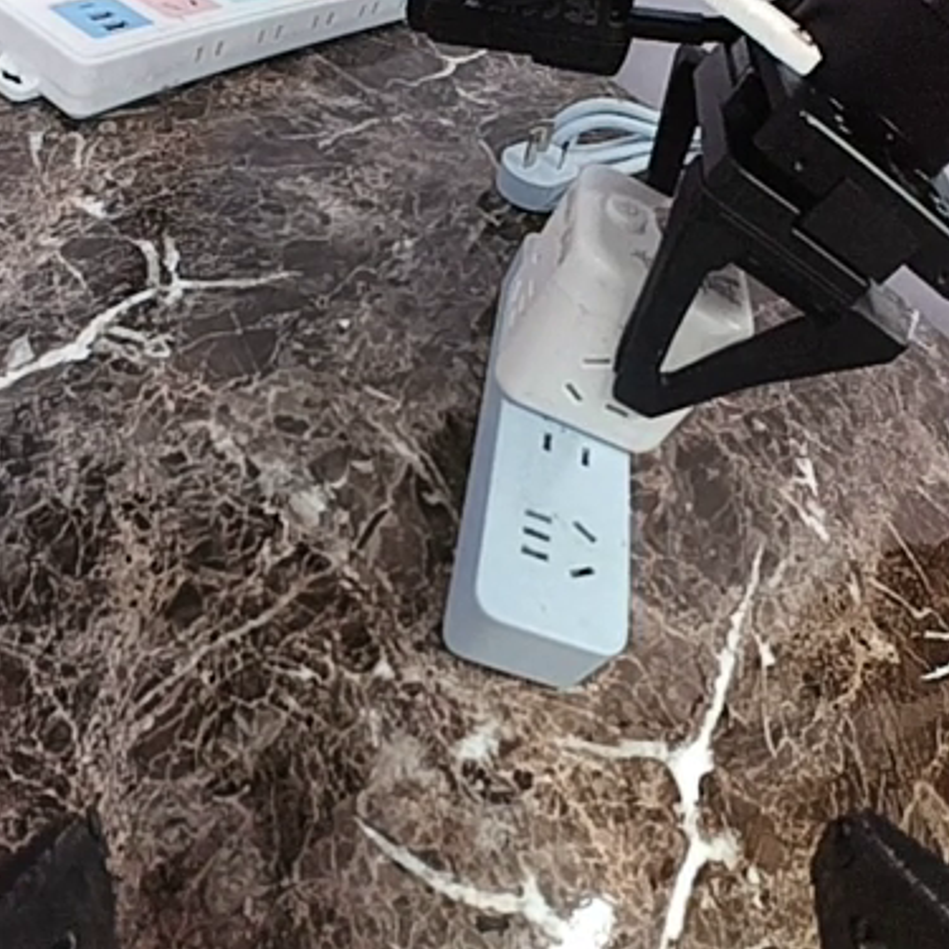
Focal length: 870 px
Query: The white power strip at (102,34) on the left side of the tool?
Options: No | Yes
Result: Yes
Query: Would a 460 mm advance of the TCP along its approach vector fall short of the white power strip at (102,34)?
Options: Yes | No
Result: No
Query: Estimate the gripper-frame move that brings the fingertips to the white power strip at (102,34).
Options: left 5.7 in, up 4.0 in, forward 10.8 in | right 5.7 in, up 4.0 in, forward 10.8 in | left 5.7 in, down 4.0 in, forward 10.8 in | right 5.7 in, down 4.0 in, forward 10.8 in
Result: left 5.7 in, up 4.0 in, forward 10.8 in
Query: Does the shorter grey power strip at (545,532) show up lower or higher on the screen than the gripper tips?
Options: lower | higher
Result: higher
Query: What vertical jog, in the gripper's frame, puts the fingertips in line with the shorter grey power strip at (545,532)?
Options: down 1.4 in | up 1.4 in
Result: down 1.4 in
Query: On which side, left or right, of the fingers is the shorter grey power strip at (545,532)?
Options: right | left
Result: right
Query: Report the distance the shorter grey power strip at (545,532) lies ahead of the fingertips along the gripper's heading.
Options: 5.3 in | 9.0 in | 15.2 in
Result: 5.3 in
